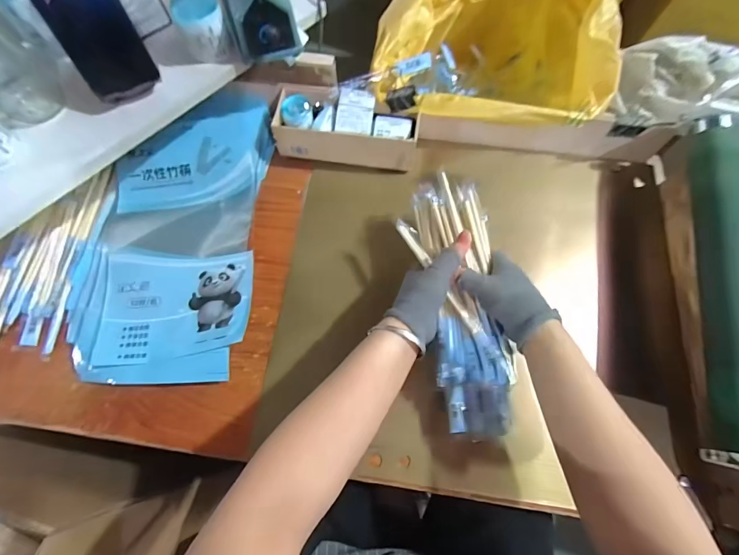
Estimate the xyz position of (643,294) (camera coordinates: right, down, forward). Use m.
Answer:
(0.417, 0.025, 0.535)

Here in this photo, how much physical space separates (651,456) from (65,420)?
2.046 ft

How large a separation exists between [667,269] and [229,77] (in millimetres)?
673

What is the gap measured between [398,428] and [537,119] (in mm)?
471

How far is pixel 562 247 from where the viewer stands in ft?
1.739

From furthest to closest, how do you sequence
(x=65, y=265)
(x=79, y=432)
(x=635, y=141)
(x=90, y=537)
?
1. (x=635, y=141)
2. (x=65, y=265)
3. (x=79, y=432)
4. (x=90, y=537)

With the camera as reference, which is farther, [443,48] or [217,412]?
[443,48]

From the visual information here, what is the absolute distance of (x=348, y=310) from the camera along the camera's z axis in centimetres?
47.0

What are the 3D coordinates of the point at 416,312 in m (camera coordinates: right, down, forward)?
(0.048, 0.036, 0.359)

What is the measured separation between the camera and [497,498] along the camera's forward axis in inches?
15.83

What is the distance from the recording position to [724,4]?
719 mm

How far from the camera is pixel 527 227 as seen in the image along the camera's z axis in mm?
570

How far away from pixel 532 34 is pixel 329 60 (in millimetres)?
540

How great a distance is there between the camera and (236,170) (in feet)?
1.709

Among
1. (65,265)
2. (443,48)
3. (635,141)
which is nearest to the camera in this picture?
(65,265)

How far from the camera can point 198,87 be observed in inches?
18.44

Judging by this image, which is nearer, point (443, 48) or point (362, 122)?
point (362, 122)

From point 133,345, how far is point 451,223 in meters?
0.419

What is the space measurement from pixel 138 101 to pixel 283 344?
35.8 centimetres

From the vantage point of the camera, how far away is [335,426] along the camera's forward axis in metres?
0.295

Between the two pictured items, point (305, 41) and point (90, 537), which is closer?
point (90, 537)

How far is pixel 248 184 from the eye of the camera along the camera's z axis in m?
0.523

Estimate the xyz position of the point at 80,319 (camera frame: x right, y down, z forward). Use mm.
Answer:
(-375, 55, 458)
